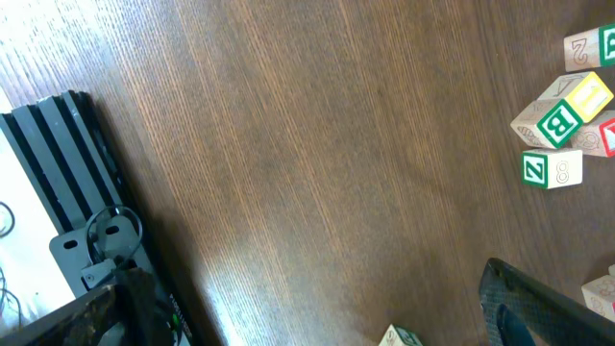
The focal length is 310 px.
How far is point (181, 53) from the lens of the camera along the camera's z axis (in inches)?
9.96

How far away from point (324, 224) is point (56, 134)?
0.741 feet

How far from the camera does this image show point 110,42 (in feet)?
0.814

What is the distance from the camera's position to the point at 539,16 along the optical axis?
267 mm

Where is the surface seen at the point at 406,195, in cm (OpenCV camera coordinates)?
(9.1, 2.0, 28.6)

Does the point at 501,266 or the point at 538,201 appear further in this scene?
the point at 538,201

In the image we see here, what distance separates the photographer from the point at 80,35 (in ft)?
0.806

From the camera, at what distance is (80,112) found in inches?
9.26

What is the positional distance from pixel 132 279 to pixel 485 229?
1.008ft

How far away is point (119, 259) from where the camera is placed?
0.859ft

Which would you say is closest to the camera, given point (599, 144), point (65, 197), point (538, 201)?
point (65, 197)

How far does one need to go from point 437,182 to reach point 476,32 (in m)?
0.133

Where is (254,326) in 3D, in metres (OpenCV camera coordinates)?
(-0.052, 0.147, 0.299)

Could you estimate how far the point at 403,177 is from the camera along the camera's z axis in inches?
11.15

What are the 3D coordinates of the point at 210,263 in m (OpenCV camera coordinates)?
(-0.089, 0.083, 0.286)

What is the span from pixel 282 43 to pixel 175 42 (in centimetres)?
8.7

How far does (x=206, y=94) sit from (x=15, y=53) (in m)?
0.149

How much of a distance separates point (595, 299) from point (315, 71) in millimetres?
347

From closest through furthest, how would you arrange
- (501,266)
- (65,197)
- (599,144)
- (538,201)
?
(501,266) → (65,197) → (599,144) → (538,201)

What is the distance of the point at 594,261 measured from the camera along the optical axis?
310 millimetres

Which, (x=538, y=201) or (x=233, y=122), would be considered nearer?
(x=233, y=122)

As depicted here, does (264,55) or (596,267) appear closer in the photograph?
(264,55)

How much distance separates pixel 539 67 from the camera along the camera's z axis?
274mm
